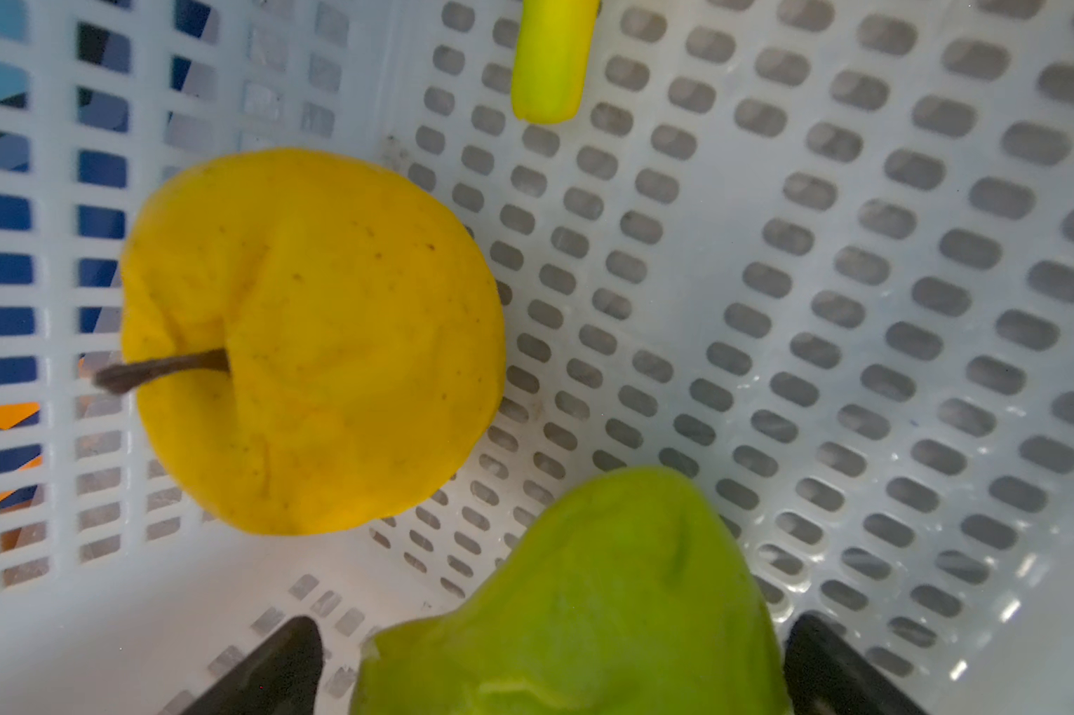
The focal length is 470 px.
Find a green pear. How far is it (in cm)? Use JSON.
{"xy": [572, 656], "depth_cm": 8.1}
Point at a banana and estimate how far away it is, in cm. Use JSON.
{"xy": [549, 43], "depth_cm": 9.9}
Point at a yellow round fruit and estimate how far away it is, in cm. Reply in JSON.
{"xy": [309, 342], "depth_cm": 7.3}
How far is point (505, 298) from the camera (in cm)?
13.1
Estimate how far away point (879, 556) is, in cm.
11.1
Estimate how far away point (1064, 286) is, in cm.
9.0
